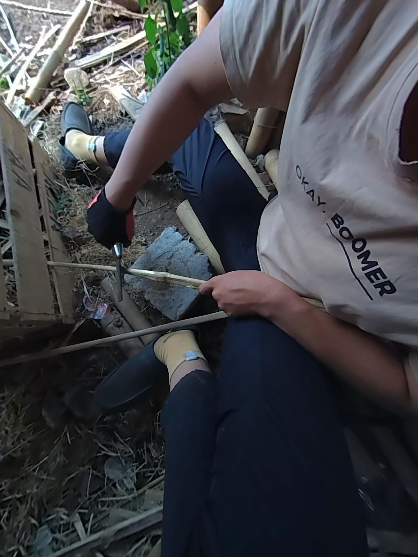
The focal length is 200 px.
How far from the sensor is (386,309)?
20.6 centimetres

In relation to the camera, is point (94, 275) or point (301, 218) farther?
point (94, 275)

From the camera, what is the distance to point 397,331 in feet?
0.701

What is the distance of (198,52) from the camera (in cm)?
28.2

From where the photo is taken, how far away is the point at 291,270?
0.310m

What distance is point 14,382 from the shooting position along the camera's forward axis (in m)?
0.551

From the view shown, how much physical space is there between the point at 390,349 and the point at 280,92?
36.2cm

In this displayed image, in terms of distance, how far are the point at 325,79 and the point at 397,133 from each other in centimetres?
9.2

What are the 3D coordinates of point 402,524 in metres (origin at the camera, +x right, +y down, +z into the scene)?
(0.420, 0.534, 0.436)

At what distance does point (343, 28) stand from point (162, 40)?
65.8 cm

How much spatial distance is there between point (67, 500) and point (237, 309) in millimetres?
669

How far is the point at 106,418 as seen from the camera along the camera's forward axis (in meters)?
0.552

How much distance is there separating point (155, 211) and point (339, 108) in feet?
1.967

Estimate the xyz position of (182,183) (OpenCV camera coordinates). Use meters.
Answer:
(-0.066, -0.236, 0.499)

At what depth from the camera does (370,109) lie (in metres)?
0.168

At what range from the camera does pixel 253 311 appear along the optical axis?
1.040 feet

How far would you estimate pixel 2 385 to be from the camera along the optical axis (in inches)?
21.56

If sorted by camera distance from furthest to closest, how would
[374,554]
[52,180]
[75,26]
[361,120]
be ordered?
[75,26]
[52,180]
[374,554]
[361,120]

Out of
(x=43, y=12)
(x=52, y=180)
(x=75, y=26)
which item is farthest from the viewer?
(x=43, y=12)

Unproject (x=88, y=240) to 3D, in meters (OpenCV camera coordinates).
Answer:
(-0.371, -0.117, 0.617)

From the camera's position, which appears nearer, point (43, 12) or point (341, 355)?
point (341, 355)

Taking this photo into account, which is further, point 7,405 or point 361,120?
point 7,405

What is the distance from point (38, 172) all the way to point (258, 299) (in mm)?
766
